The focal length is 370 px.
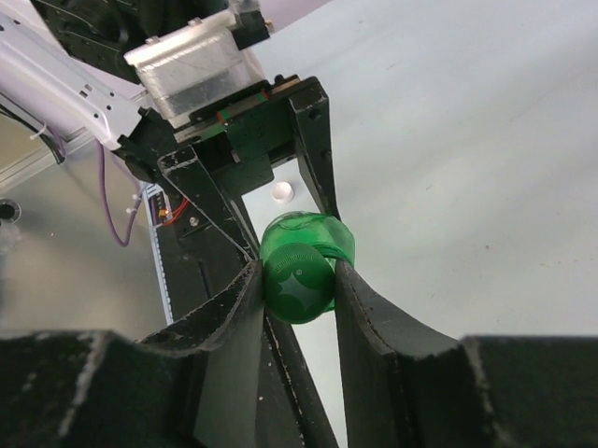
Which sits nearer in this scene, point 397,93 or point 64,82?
point 64,82

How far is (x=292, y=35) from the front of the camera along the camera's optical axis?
27.78 inches

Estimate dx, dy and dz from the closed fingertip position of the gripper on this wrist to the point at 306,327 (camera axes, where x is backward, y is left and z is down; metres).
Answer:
(-0.293, -0.006, 0.105)

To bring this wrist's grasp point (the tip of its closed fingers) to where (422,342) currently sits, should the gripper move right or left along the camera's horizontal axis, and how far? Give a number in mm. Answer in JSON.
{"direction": "right", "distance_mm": 24}

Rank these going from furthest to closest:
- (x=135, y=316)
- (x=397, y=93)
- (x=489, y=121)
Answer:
1. (x=397, y=93)
2. (x=135, y=316)
3. (x=489, y=121)

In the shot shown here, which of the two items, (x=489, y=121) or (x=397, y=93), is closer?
(x=489, y=121)

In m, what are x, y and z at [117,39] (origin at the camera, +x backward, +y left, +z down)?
(-0.252, 0.130, -0.130)

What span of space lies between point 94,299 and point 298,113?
516mm

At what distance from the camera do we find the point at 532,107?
47.8cm

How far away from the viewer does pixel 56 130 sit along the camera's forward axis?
764 mm

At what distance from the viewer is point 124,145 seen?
0.468 metres

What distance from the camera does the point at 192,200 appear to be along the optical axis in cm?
22.1

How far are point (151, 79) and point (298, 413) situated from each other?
1.220 ft

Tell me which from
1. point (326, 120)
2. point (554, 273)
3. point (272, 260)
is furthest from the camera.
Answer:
point (554, 273)

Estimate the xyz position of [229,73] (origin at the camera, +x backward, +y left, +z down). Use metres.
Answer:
(-0.154, 0.031, -0.065)

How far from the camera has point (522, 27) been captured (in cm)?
54.2

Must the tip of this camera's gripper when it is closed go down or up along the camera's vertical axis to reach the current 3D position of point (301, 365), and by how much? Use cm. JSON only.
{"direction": "down", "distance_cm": 14.6}

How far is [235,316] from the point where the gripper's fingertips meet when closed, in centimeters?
6.2

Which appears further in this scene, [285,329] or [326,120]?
[285,329]

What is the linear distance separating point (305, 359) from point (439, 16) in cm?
58.5

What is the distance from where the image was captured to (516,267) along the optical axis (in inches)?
15.69

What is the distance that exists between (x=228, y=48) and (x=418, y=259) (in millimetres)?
351

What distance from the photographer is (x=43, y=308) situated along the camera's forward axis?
0.592 meters

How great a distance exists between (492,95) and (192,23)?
480 millimetres

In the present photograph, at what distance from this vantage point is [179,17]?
21.1 centimetres

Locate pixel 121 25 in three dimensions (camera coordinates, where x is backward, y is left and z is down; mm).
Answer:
(-244, 122, -136)

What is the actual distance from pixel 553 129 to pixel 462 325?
0.913 ft
